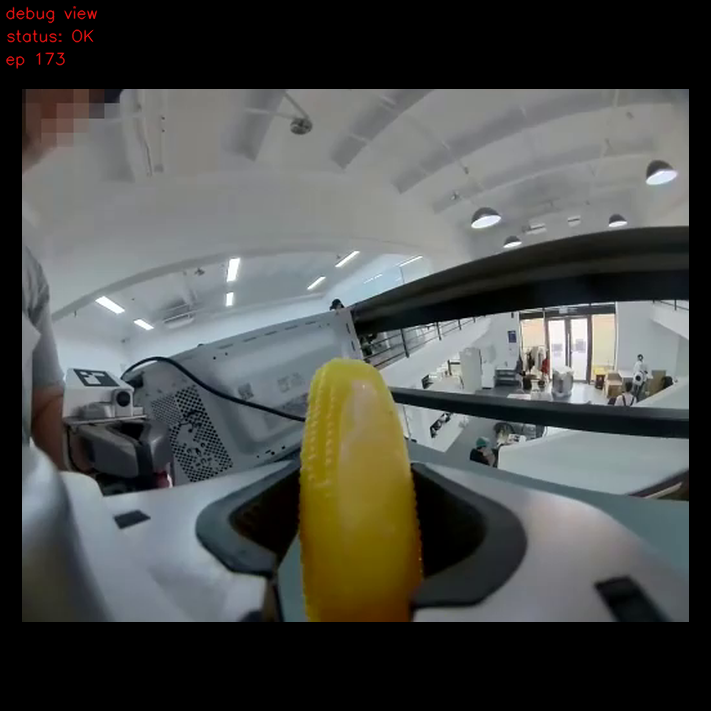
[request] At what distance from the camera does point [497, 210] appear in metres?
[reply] about 3.88 m
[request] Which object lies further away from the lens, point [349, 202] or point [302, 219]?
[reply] point [349, 202]
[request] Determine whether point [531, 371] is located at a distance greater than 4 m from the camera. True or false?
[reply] true
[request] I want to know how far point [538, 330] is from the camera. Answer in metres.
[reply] about 4.99 m
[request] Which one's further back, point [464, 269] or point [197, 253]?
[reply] point [197, 253]
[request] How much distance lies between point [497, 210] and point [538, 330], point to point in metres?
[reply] about 4.00 m
